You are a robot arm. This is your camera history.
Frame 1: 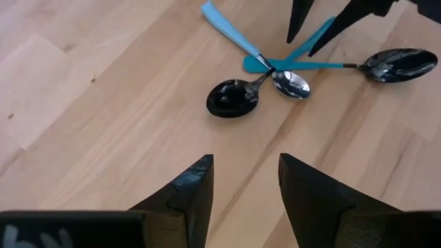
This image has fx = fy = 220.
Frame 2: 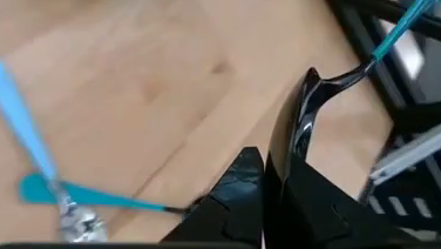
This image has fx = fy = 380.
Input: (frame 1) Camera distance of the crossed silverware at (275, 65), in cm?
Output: Roughly 24.8 cm.
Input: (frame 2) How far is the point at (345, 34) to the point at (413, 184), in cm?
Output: Roughly 28.6 cm.
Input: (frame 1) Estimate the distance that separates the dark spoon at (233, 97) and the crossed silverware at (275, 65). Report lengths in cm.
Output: Roughly 7.0 cm.
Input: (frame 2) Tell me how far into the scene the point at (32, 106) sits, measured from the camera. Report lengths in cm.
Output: Roughly 27.2 cm.
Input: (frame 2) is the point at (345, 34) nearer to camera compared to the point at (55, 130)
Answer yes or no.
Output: No.
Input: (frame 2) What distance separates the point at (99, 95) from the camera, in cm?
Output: Roughly 30.4 cm.
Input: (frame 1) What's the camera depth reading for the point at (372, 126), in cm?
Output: Roughly 23.6 cm.
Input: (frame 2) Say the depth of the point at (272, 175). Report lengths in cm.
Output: Roughly 8.7 cm.
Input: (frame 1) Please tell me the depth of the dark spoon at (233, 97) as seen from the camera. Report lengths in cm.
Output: Roughly 21.7 cm.
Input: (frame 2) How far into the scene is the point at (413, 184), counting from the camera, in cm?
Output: Roughly 63.3 cm.
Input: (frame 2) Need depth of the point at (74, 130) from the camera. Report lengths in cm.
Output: Roughly 29.0 cm.
